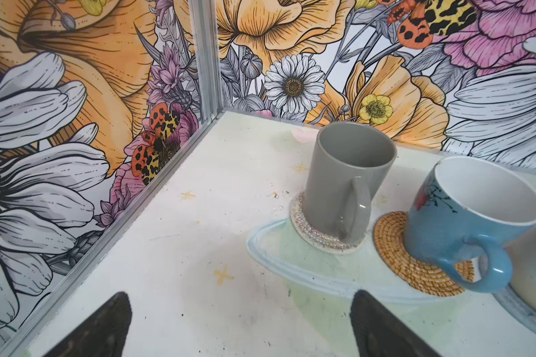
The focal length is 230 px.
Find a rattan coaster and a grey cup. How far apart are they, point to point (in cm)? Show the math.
Rattan coaster: at (426, 278), depth ≈ 26.2 cm
Grey cup: at (354, 152), depth ≈ 28.1 cm
Difference in the image plane ≈ 15.7 cm
Depth difference = 28.1 − 26.2 = 1.9 cm
Straight-line distance = √(difference in the image plane² + depth difference²) = √(15.7² + 1.9²) = 15.8 cm
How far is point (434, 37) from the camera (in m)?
0.354
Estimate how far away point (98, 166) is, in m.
0.330
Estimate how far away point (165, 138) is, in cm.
45.6
